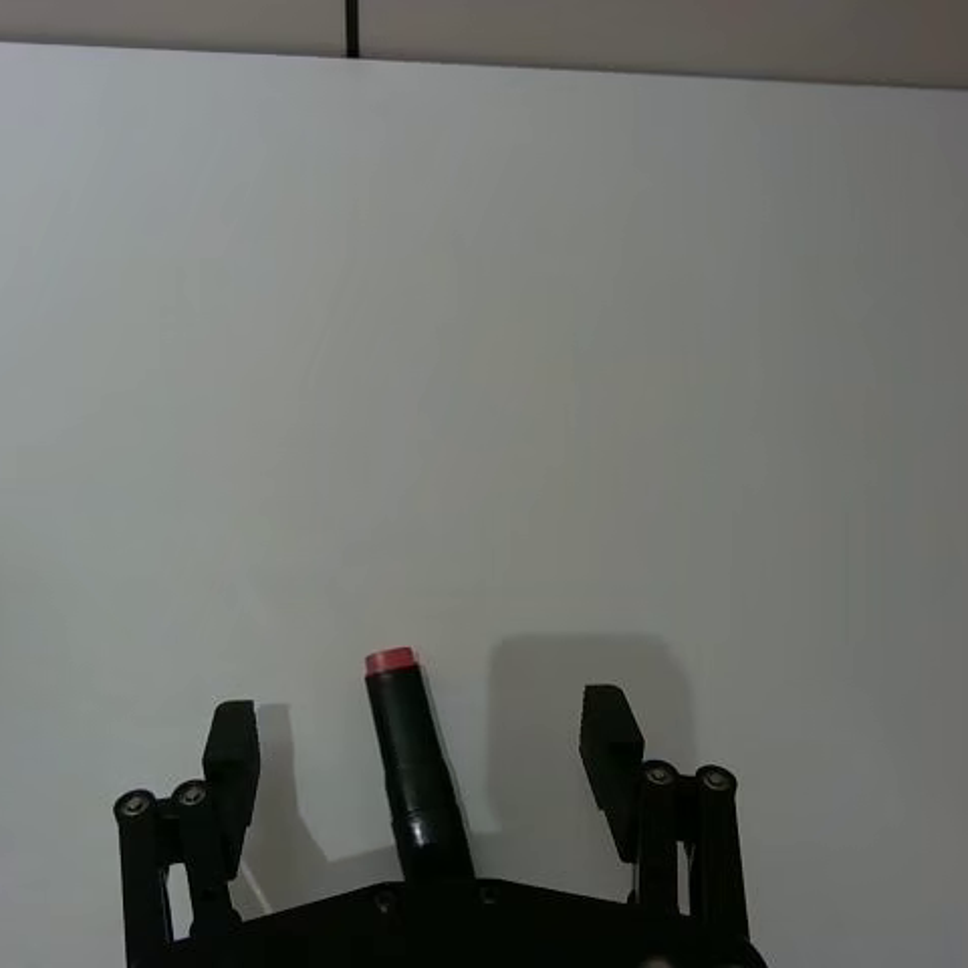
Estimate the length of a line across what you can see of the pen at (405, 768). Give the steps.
Real size ≈ 1.5 cm
Edges: (384, 773), (445, 760)
Apparent size = √((445 − 384)² + (773 − 760)²) = 62 px
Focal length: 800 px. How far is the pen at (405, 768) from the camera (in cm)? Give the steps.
Distance from the camera = focal length × real size / apparent size = 800 × 1.5 / 62 = 19.4 cm
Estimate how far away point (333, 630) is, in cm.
21.4
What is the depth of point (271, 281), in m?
0.249
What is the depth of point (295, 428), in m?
0.235
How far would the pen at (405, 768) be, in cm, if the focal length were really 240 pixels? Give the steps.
Distance from the camera = focal length × real size / apparent size = 240 × 1.5 / 62 = 5.8 cm
